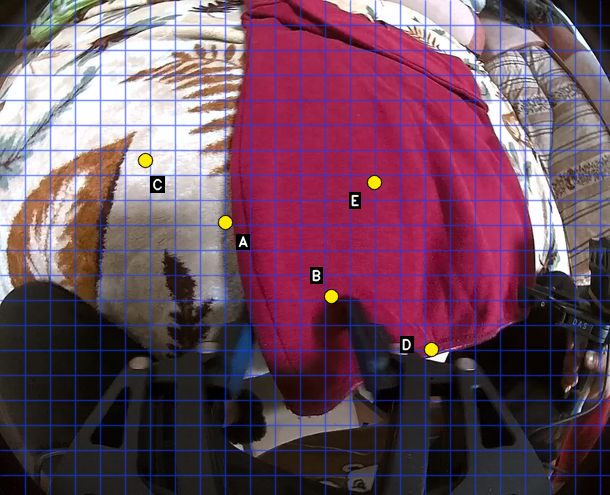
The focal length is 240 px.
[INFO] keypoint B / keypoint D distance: 7.6 cm.
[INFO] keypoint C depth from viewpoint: 10.6 cm.
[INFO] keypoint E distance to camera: 13.7 cm.
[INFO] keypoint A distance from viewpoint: 11.5 cm.
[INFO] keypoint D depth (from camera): 12.0 cm.
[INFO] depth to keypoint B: 11.3 cm.
